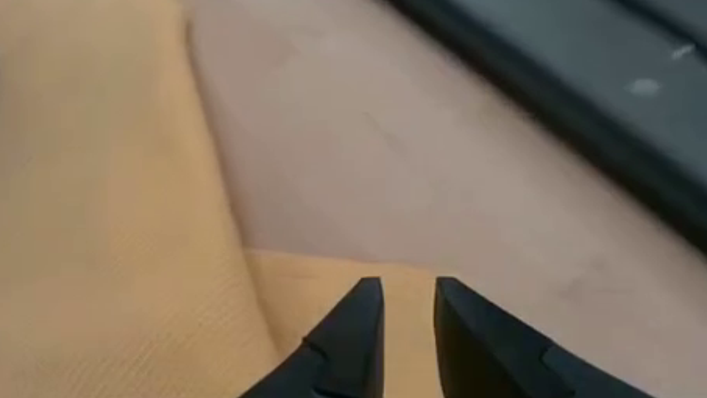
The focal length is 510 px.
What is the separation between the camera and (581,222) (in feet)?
0.773

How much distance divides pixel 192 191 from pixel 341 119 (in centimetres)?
8.5

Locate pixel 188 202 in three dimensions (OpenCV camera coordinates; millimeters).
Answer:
(-81, 2, 252)

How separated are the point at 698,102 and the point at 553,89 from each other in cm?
7.9

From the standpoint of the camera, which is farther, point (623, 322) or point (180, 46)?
point (180, 46)

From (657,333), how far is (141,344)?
0.221 m

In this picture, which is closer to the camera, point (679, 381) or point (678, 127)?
point (679, 381)

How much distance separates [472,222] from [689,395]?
0.112 meters

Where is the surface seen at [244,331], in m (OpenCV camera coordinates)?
(-0.047, 0.058, 0.219)

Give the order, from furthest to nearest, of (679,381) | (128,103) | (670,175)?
(128,103) → (670,175) → (679,381)

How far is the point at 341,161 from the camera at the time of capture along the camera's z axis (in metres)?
0.259

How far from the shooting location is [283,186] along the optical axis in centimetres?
25.4

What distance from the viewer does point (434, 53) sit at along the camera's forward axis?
29.1 cm

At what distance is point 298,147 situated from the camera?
0.869 feet

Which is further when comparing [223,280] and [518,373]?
[223,280]

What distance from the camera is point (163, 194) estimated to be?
255mm

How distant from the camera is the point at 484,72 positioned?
0.918 feet

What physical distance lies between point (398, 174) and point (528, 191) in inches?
2.50

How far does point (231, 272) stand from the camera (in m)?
0.233

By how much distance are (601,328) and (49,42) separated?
34.1 cm

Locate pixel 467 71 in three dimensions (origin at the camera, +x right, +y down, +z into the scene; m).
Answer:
(0.064, -0.071, 0.284)

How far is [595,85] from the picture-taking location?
27.2 cm

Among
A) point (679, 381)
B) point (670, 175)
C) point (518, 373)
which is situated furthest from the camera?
point (670, 175)
